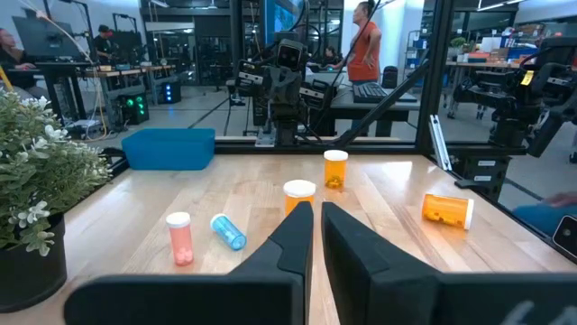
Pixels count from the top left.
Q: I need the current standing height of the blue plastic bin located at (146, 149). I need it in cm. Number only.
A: 6.6
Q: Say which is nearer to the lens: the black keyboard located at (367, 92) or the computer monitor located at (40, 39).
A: black keyboard
